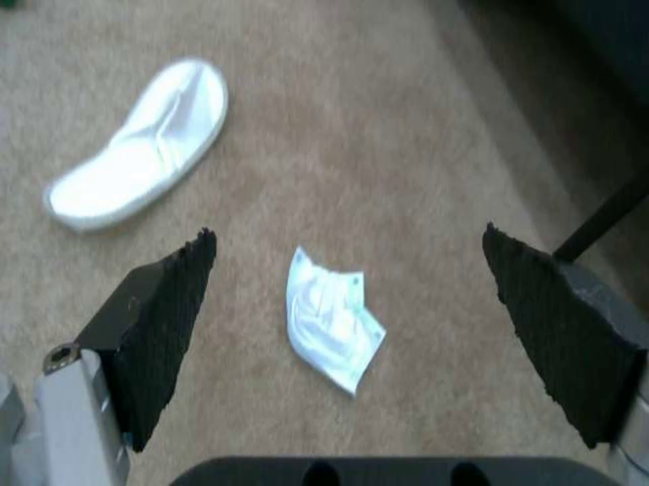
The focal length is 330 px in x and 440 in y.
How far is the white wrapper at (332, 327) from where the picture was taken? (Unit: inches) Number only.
14.0
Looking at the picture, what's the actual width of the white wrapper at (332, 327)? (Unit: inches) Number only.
4.3
